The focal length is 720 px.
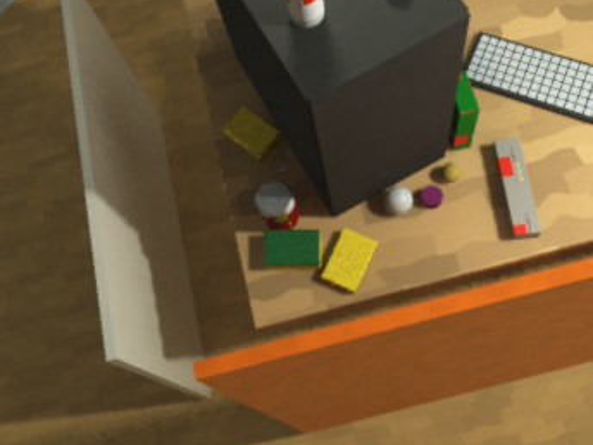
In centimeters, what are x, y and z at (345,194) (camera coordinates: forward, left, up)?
(139.5, -9.4, 5.6)

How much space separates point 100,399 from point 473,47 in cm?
142.1

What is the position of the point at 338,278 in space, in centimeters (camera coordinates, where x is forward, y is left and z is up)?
(141.8, -8.1, -10.7)

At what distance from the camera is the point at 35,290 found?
224.7cm

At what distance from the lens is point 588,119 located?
4.835ft

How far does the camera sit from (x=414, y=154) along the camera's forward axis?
139.5 cm

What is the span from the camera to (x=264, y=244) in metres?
1.447

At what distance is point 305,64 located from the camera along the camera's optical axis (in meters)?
1.023

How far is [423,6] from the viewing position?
1031mm

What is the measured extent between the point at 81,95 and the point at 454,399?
49.51 inches

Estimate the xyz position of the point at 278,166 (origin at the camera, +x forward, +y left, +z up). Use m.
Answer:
(1.526, 0.039, 0.120)

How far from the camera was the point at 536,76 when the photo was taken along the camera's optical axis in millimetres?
1513

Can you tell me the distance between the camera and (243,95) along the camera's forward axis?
62.99 inches

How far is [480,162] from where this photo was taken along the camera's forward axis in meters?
1.486
